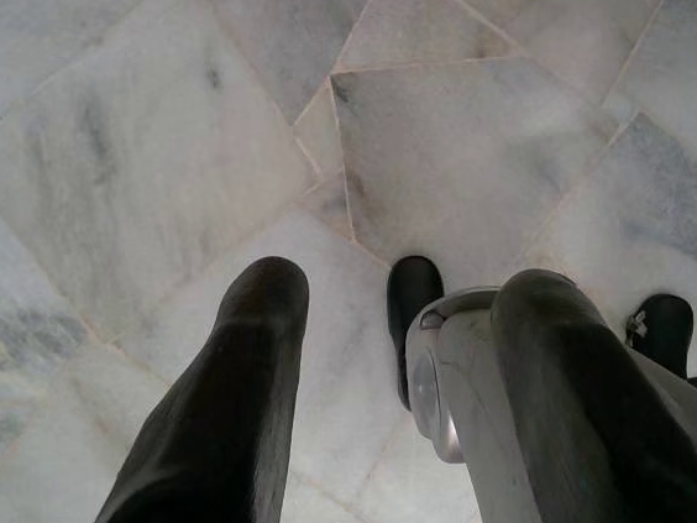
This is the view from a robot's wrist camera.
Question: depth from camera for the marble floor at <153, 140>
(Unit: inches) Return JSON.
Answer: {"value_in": 25.6}

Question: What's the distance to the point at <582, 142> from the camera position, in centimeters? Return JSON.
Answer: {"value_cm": 61.2}

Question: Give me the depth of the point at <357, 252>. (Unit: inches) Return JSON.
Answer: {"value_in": 25.0}

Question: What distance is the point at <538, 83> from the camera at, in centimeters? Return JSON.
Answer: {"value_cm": 61.4}

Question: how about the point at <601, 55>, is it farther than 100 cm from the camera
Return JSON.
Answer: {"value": false}

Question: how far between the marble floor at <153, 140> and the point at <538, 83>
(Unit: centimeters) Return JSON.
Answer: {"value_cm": 48.7}

